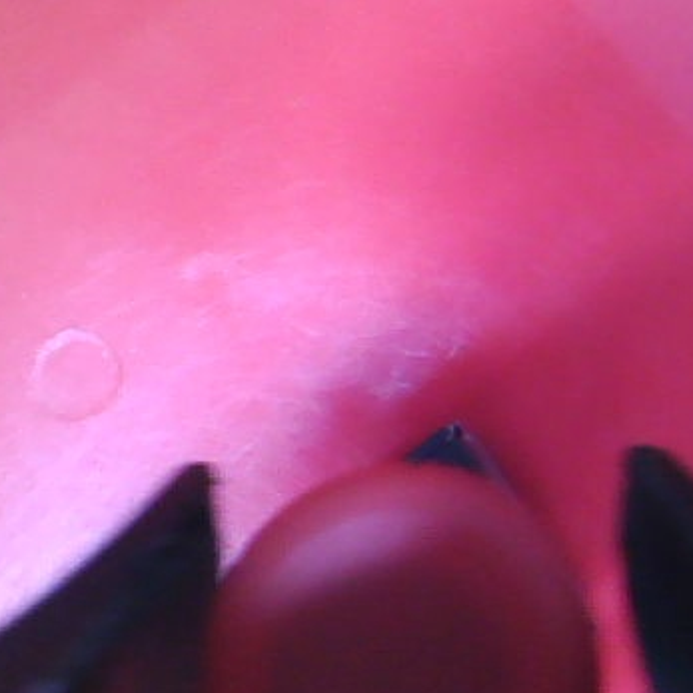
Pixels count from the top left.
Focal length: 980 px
The off-center distance of the red button at pixel x=400, y=626 from the gripper centerline is 0.004 m to the left.
In tool coordinates, the vertical delta from the gripper's pointing axis to the red tray at pixel x=384, y=108 is 0.035 m up.
The red tray at pixel x=384, y=108 sits 0.175 m from the camera.
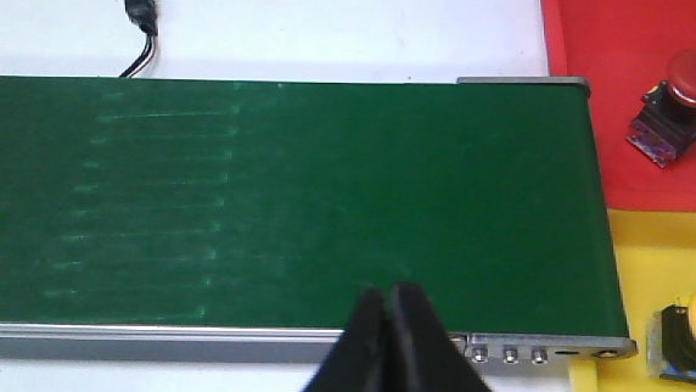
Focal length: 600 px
The off-center distance of the green belt from the gripper centerline is 0.053 m to the left.
In tool coordinates, the vertical delta from the gripper's pointing axis to the red tray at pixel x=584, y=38 is 0.003 m up.
The green belt sits 0.319 m from the camera.
